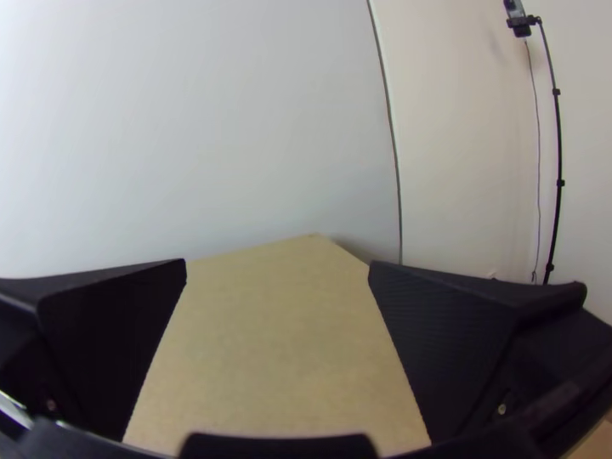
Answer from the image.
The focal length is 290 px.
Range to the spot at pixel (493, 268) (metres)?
1.033 metres.

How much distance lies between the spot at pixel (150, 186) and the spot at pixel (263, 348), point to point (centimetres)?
38.8 centimetres.

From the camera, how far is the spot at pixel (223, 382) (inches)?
9.5 inches.

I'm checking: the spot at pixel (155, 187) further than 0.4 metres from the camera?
Yes.

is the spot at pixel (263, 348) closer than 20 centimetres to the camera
No.

